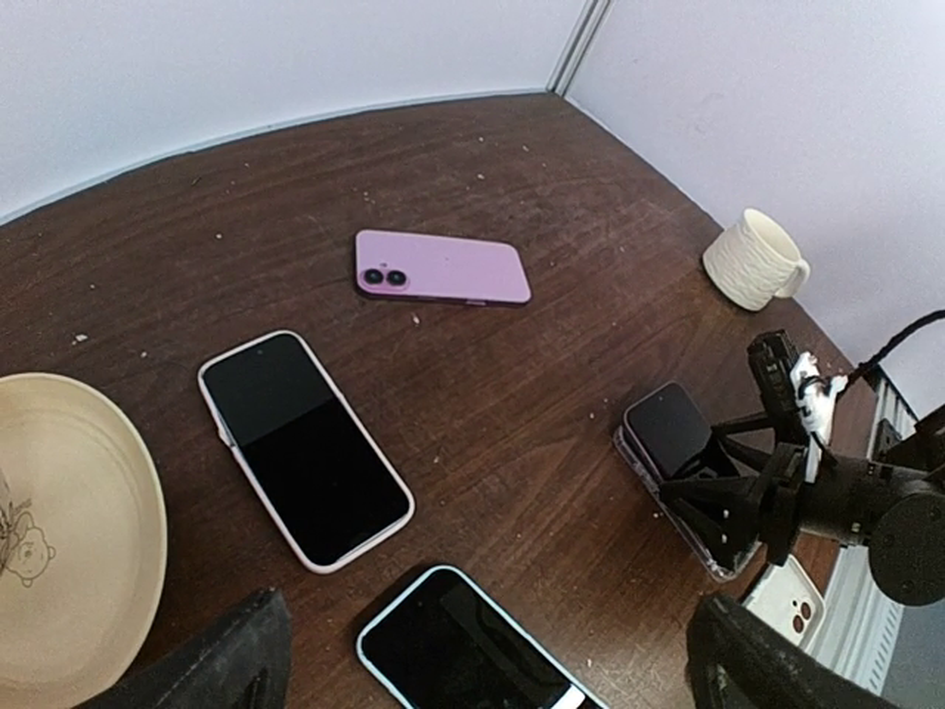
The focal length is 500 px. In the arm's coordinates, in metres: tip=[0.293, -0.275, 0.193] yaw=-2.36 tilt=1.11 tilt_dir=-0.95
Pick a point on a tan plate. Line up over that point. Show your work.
Tan plate: pixel (83, 575)
Going straight down, the gripper lands at: (388, 666)
Error right in the picture ≈ -0.175 m
Error up in the picture ≈ 0.013 m
Picture right, in the arm's axes = (cos(yaw), sin(yaw)) = (cos(-2.36), sin(-2.36)) = (-0.710, -0.704)
Picture up, in the arm's axes = (-sin(yaw), cos(yaw)) = (0.704, -0.710)
Move = error right × picture right + error up × picture up = -0.175 × (-0.710, -0.704) + 0.013 × (0.704, -0.710) = (0.133, 0.114) m
Goal = tip + move = (0.293, -0.275) + (0.133, 0.114) = (0.426, -0.161) m
Length of the move = √(0.133² + 0.114²) = 0.175 m
Lined up to begin with (within 0.02 m)? 0.175 ≥ 0.02, so no
